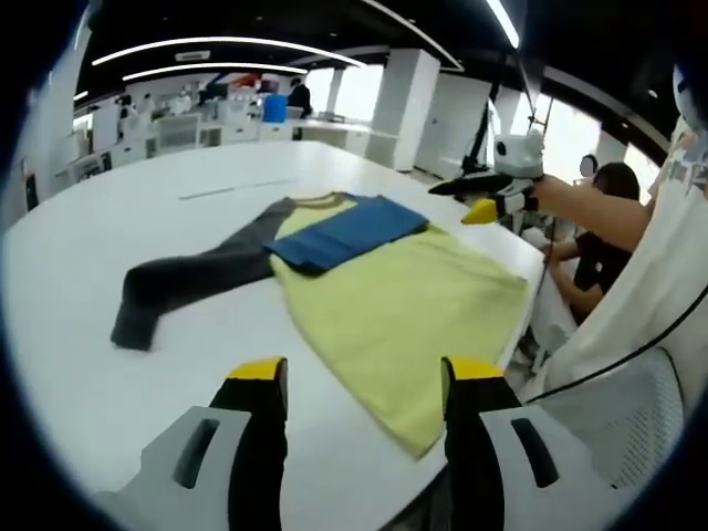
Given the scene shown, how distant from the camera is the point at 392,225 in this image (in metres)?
0.401

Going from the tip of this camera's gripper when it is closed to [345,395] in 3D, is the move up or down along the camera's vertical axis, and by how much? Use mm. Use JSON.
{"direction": "down", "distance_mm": 53}

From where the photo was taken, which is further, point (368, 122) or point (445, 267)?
point (368, 122)

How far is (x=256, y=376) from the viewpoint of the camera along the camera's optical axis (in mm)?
86

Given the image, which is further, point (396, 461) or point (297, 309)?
point (297, 309)

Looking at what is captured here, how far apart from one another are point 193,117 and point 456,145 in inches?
170.16

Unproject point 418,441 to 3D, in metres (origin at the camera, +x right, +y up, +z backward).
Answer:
(0.042, -0.134, -0.137)

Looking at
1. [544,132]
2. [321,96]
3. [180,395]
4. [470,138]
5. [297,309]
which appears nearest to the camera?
[180,395]

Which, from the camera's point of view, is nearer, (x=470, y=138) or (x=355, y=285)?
(x=355, y=285)

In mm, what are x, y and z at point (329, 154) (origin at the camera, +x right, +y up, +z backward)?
(-137, 438, -859)

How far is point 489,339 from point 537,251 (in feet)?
1.567

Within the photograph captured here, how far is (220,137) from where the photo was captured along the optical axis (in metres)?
1.696

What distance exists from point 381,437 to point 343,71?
653.1 centimetres

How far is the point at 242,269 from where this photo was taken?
241 millimetres

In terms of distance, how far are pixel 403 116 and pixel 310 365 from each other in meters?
4.197

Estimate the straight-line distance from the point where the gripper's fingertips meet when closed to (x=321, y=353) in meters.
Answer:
0.080

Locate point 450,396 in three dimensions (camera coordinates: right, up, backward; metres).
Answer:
(0.035, -0.053, -0.079)

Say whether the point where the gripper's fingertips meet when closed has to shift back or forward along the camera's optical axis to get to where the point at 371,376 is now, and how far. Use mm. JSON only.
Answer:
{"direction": "forward", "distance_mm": 58}

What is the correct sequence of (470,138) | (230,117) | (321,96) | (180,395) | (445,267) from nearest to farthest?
(180,395) → (445,267) → (230,117) → (470,138) → (321,96)

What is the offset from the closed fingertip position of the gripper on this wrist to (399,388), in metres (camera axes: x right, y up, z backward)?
(0.033, -0.053, -0.052)

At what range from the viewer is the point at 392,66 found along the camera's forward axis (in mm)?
3061

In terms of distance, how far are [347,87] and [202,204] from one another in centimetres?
585.5

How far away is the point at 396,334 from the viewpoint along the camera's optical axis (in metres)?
0.225

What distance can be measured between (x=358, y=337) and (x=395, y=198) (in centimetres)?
42.9

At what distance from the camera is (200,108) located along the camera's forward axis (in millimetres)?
3594

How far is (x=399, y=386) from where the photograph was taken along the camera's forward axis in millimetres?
178

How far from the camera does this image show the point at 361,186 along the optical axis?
0.589 meters
